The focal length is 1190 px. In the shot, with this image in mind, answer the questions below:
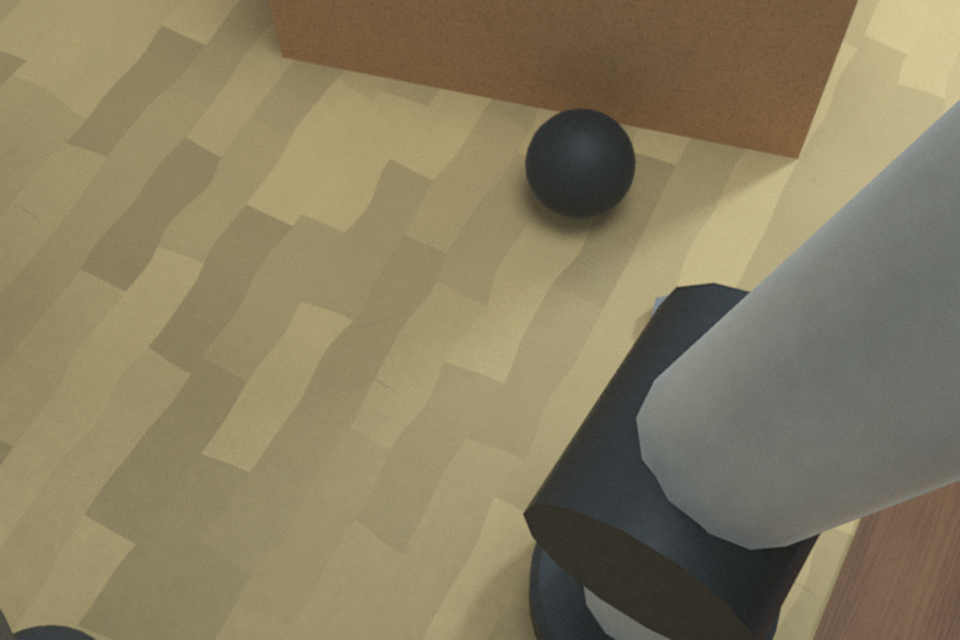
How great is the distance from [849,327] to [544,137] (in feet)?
1.266

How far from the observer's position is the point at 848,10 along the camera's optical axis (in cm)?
55.0

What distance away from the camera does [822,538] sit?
0.558 m

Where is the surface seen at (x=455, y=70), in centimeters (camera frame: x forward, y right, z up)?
(66.4, -1.4, 13.9)

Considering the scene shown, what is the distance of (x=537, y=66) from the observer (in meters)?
0.643

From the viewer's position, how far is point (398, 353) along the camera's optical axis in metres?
0.606

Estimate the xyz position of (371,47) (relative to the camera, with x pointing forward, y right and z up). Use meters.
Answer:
(0.665, -0.061, 0.152)

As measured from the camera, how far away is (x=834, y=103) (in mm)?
672

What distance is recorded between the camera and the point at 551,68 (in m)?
0.641

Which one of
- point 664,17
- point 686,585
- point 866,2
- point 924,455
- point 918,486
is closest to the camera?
point 924,455

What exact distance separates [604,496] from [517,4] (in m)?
0.331

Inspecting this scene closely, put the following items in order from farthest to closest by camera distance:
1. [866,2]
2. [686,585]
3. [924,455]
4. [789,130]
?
1. [866,2]
2. [789,130]
3. [686,585]
4. [924,455]

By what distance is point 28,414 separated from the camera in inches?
23.43

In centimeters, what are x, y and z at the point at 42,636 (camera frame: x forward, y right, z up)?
(51.0, -18.7, -13.6)

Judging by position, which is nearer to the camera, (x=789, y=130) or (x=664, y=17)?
(x=664, y=17)

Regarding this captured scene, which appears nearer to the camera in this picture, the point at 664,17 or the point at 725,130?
the point at 664,17

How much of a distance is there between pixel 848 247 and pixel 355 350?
1.312 ft

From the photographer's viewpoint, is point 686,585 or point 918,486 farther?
point 686,585

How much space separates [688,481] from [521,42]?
14.14 inches

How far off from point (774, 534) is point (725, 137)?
0.371m

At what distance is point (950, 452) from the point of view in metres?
0.237

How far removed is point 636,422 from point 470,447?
0.750 feet

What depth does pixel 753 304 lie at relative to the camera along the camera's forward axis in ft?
0.936
